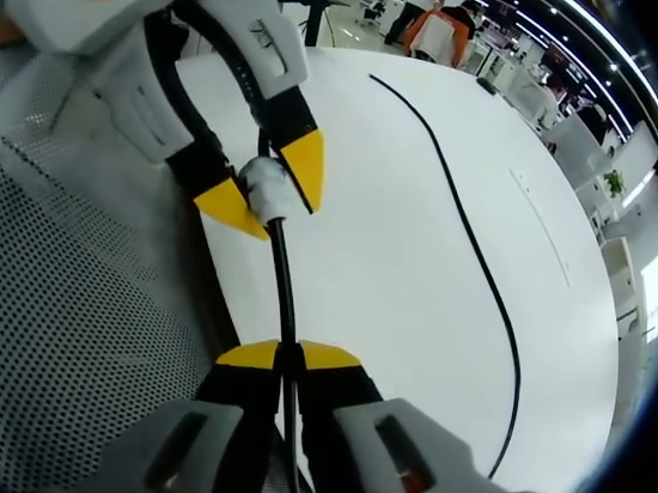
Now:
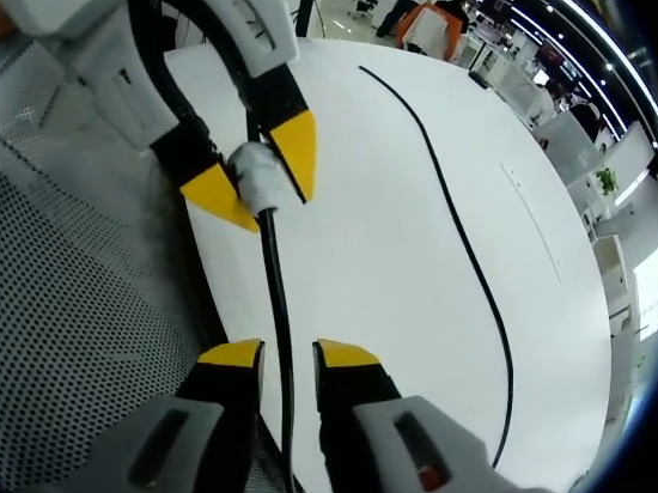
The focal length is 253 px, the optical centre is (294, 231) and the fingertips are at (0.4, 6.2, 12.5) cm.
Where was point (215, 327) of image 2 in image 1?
[227, 330]
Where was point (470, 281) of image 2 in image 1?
[479, 287]
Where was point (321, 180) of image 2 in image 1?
[328, 191]
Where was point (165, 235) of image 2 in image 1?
[177, 240]
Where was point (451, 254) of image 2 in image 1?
[460, 260]
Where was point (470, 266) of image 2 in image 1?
[480, 271]
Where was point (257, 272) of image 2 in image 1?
[268, 277]
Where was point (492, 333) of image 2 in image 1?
[500, 337]
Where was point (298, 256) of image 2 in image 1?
[307, 262]
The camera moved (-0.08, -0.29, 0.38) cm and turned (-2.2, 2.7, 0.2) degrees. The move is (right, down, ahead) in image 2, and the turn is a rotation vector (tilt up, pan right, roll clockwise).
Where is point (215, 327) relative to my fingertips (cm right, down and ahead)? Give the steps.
Same point in image 1: (227, 330)
Lens distortion: small
Corrected for the turn = (227, 330) rotated by (2.2, -2.7, -0.2) degrees = (215, 320)
Disparity in y = 320 - 327 = -7 px, too small to triangulate
Depth by eye ≈ 19.0 cm
Right of the camera ≈ -6.5 cm
Down from the camera ≈ 7.9 cm
Offset = (right, down, depth) - fingertips = (-6.5, 7.9, 19.0) - (0.4, 6.2, 12.5) = (-6.9, 1.7, 6.5) cm
Would the fingertips close on that exact spot? no
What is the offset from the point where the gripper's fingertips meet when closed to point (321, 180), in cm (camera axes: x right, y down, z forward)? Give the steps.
Same point in image 1: (328, 191)
Lens distortion: small
Corrected for the turn = (328, 191) rotated by (2.2, -2.7, -0.2) degrees = (316, 181)
Disparity in x = 316 - 321 = -5 px, too small to triangulate
Depth by eye ≈ 26.7 cm
Right of the camera = (x - centre x) · depth / focal length = (321 - 294) · 26.7 / 253 = 2.8 cm
Down from the camera = (y - centre y) · depth / focal length = (180 - 231) · 26.7 / 253 = -5.4 cm
Offset = (right, down, depth) - fingertips = (2.8, -5.4, 26.7) - (0.4, 6.2, 12.5) = (2.4, -11.6, 14.2) cm
Would the fingertips close on that exact spot? no
